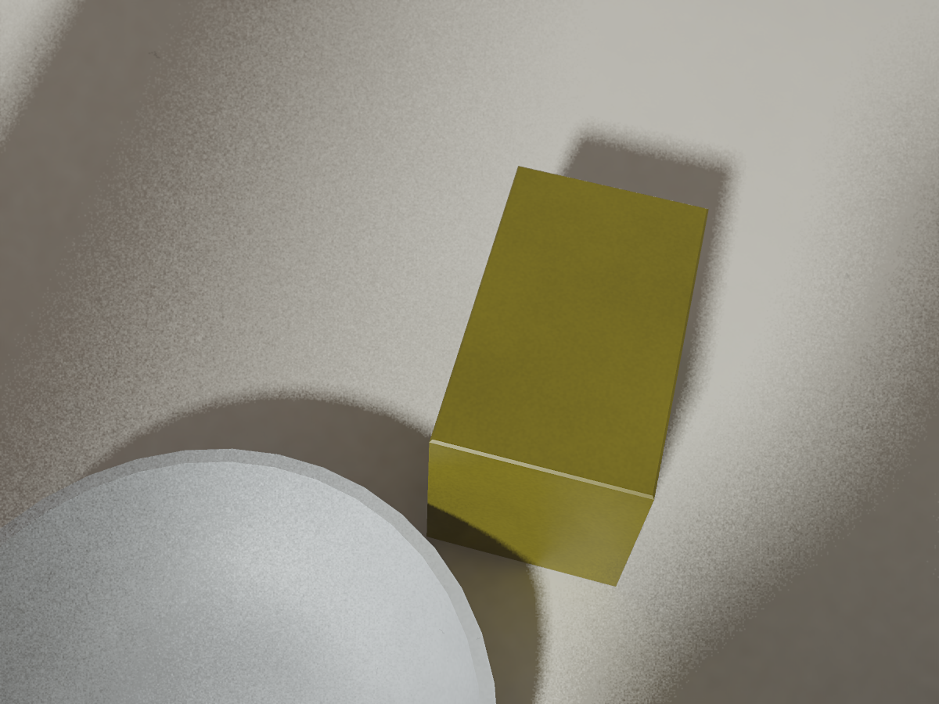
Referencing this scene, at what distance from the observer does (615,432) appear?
20.8 cm

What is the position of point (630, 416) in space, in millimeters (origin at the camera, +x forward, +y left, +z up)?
(210, -31, -12)

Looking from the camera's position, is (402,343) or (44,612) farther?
(402,343)

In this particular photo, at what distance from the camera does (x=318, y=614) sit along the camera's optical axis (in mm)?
228

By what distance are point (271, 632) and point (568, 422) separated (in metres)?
0.077

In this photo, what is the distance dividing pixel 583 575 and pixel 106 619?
0.101 meters

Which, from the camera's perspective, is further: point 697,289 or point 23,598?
point 697,289

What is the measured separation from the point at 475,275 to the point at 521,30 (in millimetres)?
95

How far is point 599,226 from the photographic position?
235mm

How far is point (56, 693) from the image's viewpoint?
21.8 cm

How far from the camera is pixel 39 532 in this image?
0.713ft

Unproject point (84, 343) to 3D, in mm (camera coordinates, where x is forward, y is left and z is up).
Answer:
(268, 94, 2)

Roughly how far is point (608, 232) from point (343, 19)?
143 millimetres

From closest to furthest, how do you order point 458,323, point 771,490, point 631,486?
1. point 631,486
2. point 771,490
3. point 458,323

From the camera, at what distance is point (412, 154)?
1.004 feet

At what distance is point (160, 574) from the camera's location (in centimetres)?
22.9

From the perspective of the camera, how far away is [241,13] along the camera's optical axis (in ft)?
1.095
